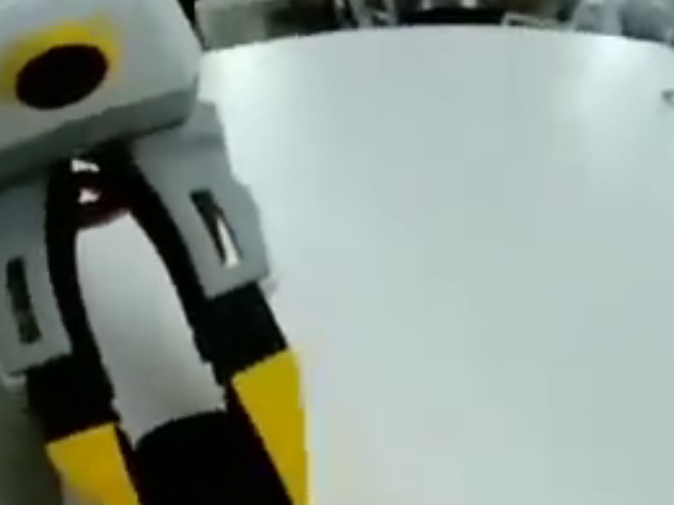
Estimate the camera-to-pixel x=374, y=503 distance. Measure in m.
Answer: about 0.159 metres
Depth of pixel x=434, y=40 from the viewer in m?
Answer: about 0.750 metres
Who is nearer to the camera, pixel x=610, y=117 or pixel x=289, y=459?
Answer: pixel x=289, y=459
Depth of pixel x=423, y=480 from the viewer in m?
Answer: about 0.166 metres
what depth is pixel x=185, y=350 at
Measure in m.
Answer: about 0.223 metres
